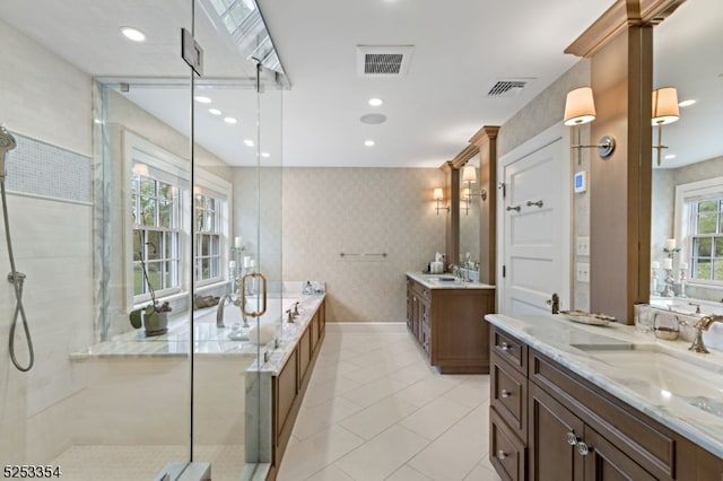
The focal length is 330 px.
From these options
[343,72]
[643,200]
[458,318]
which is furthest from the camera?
[458,318]

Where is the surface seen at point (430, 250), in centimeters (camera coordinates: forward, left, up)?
(512, -109, -15)

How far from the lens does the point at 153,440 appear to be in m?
1.69

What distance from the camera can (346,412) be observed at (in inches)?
102

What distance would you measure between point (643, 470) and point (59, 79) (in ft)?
8.52

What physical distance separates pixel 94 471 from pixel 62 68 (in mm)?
1884

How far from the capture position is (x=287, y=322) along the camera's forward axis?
2.99 metres

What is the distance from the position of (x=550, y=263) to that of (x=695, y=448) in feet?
6.17

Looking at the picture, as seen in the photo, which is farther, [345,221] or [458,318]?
[345,221]

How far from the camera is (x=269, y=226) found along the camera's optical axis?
2.53m

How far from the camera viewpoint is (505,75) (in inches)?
92.4

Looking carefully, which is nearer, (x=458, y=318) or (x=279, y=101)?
(x=279, y=101)

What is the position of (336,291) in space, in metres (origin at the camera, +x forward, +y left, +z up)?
(5.02, 0.39, -0.79)

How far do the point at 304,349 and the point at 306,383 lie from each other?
37 cm

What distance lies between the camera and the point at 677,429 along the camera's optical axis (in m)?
0.76

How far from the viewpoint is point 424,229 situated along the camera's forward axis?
511 cm

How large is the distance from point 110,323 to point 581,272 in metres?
2.89

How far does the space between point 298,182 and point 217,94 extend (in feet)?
10.1

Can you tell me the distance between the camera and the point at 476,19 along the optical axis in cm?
177

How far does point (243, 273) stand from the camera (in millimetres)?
2150

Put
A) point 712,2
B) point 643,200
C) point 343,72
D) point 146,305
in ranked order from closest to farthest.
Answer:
point 712,2 → point 643,200 → point 146,305 → point 343,72

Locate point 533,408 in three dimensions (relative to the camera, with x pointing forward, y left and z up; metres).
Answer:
(1.40, -0.74, -0.72)

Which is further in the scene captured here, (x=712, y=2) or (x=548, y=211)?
(x=548, y=211)
